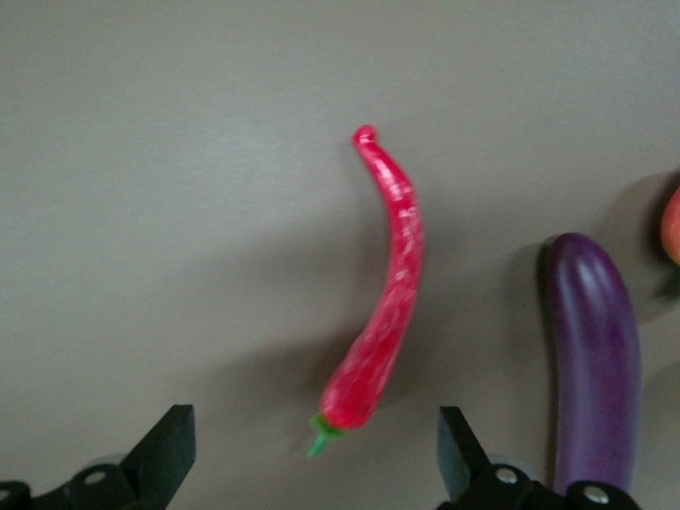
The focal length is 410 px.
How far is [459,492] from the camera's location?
116mm

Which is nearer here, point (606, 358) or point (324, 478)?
point (606, 358)

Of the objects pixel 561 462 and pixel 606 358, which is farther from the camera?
pixel 561 462

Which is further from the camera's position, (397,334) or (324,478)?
(324,478)

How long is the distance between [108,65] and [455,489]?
24.3 centimetres

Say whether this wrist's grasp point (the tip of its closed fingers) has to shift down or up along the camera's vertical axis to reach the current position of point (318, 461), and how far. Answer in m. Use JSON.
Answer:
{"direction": "down", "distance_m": 0.057}

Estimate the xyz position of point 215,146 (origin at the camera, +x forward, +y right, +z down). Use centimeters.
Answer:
(21.6, -6.7, -6.0)

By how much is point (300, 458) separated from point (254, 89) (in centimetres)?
20.8

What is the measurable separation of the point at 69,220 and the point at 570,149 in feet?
0.905

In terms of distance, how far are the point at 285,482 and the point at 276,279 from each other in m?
0.122

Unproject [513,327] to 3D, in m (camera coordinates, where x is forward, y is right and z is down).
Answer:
(0.241, 0.100, 0.040)

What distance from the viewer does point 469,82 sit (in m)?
0.222

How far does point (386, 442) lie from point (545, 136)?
19.8 centimetres

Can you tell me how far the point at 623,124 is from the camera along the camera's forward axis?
0.231 metres

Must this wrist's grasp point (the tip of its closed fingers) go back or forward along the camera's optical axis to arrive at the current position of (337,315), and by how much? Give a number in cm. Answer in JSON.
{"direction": "forward", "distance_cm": 6.8}

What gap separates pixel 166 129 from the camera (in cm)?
21.3

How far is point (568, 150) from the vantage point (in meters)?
0.231

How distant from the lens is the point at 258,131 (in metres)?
0.217

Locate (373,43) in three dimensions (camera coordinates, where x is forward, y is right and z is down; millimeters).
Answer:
(215, 16, -114)

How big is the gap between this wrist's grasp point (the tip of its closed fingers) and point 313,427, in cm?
8.2

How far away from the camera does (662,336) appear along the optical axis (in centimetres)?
24.9

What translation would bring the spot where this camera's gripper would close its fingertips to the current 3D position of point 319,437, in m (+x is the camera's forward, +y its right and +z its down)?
(0.072, -0.004, 0.040)

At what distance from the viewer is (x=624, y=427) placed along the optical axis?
0.711 ft

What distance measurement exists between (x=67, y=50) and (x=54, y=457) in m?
0.219

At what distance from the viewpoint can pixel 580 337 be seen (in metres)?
0.217
